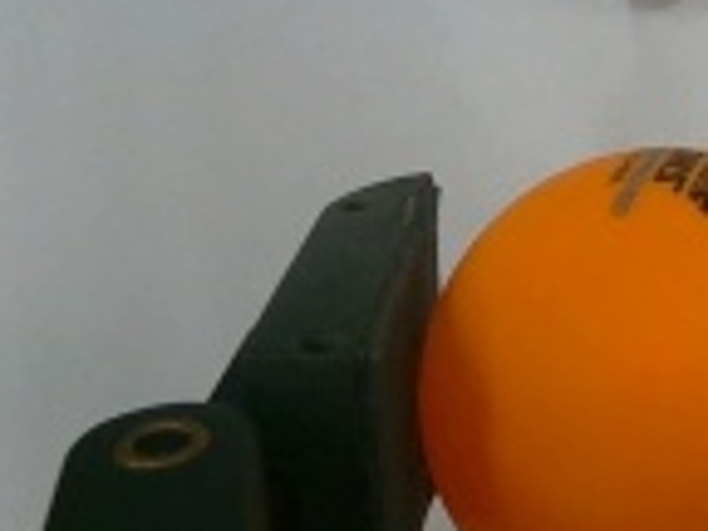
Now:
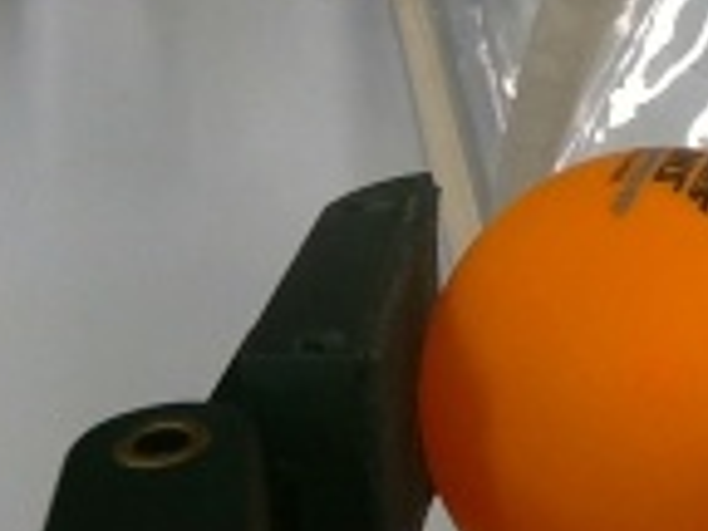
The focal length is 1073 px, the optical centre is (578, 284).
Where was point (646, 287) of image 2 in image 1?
moved
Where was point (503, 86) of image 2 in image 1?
out of view
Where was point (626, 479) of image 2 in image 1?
moved
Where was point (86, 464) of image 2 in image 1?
on the gripper
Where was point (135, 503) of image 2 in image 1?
on the gripper
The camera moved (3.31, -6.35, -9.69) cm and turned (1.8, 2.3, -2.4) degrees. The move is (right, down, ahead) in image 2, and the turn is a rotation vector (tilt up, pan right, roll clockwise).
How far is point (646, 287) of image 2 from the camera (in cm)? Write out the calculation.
Same point in image 1: it moved, so can't triangulate
Estimated depth ≈ 8.6 cm
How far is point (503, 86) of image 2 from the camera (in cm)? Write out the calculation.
Same point in image 1: out of view, so can't triangulate
Estimated depth ≈ 31.6 cm
